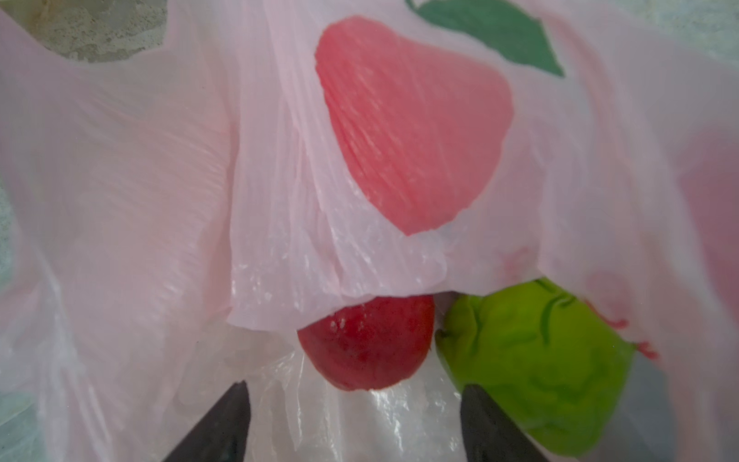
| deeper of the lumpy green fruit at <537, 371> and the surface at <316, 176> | The lumpy green fruit at <537, 371> |
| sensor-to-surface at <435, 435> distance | 17 cm |
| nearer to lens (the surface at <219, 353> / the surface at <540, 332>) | The surface at <540, 332> |
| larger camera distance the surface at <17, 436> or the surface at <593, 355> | The surface at <17, 436> |
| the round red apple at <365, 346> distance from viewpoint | 12 cm |
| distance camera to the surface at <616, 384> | 11 cm |
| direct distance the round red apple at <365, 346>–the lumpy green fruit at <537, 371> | 6 cm |
